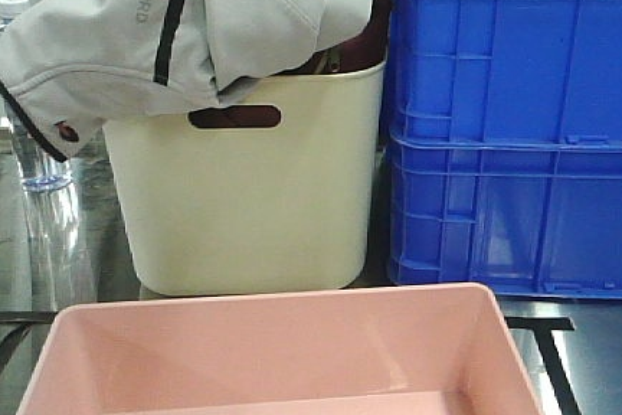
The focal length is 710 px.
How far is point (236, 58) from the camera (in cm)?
48.3
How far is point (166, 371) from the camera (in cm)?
54.9
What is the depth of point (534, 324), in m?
0.650
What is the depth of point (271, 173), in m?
0.619
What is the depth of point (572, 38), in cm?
57.6
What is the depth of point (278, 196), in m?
0.631
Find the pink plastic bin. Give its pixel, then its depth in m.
(424, 391), 0.574 m
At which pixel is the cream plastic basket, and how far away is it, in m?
(269, 188), 0.627 m
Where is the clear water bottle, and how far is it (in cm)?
(43, 170), 86.5 cm
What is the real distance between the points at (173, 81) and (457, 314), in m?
0.276
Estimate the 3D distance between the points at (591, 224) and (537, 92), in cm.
14.6
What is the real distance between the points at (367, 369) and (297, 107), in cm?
22.0
